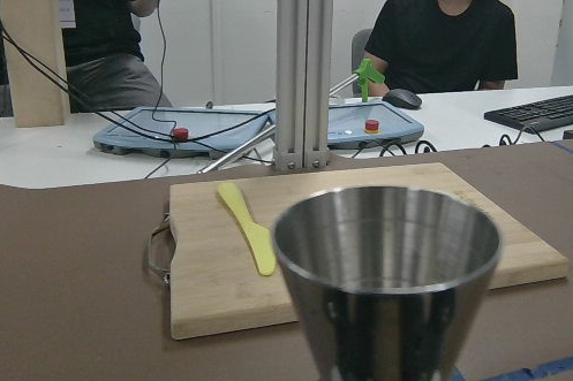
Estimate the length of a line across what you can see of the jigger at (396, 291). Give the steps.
Actual size ≈ 4.1 cm
Edge pixels: (288, 291), (485, 291)
Size in the image = 485 - 288 = 197 px
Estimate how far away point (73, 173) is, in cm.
90.7
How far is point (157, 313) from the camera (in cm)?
40.2
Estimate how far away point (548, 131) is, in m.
1.224
